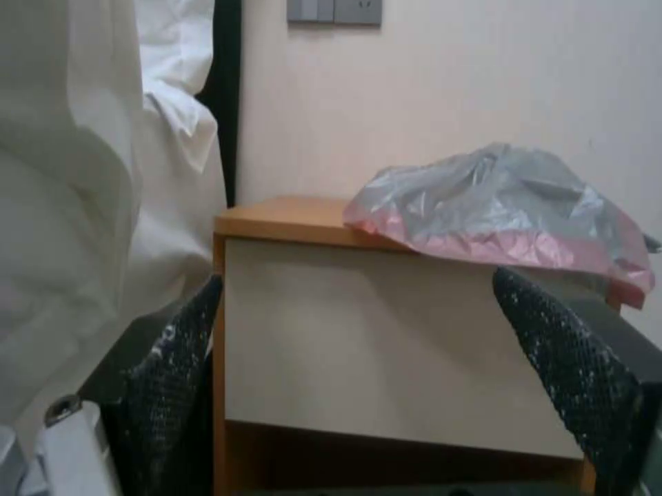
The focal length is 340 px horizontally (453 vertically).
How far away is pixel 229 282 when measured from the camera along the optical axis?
33.4 centimetres

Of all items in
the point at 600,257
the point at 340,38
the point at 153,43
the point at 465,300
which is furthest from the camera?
the point at 340,38

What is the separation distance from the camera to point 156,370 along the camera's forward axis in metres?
0.081

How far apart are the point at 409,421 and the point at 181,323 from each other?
0.996 ft

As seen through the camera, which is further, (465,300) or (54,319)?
(465,300)

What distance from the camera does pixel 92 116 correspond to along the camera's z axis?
148 millimetres

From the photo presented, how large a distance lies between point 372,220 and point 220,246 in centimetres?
14.8

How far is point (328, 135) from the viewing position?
2.072 feet

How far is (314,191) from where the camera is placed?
646 millimetres

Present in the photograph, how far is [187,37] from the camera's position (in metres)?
0.461

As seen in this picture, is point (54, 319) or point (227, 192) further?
point (227, 192)

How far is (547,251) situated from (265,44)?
54.8cm

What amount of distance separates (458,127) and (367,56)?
0.638 feet

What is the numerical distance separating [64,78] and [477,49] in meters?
0.626

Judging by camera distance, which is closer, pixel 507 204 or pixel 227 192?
pixel 507 204

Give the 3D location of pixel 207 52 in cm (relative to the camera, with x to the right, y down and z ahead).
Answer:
(-17.6, -21.9, 48.3)

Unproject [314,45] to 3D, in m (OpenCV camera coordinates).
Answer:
(-0.026, -0.285, 0.610)

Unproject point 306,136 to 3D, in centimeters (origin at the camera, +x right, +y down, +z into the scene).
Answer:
(-4.3, -16.5, 63.4)

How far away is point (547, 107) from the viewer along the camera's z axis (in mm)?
593

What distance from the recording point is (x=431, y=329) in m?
0.332

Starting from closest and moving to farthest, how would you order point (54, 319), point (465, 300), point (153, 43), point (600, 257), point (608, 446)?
1. point (608, 446)
2. point (54, 319)
3. point (600, 257)
4. point (465, 300)
5. point (153, 43)

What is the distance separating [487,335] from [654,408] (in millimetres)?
279

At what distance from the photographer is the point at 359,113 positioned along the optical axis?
2.042 feet
